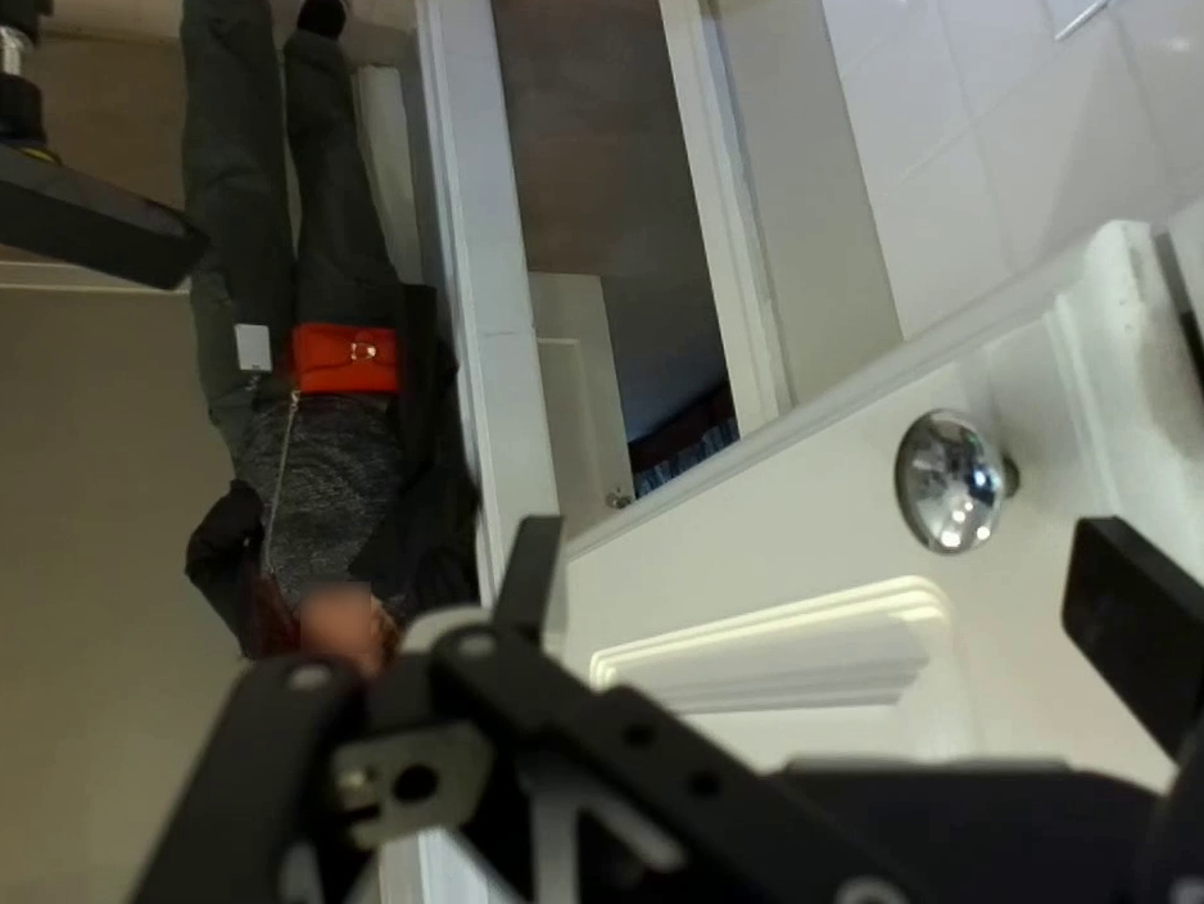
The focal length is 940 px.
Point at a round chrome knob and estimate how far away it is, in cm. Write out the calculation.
Pixel: (949, 480)
Edge pixels: (902, 437), (994, 529)
Apparent size = √((994 - 902)² + (529 - 437)²) = 130 px
Real size ≈ 2.9 cm
Distance = focal length × real size / apparent size = 940 × 2.9 / 130 = 21.0 cm
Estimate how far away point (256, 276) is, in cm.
176.1
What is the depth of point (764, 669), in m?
0.314
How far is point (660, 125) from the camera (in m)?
2.726
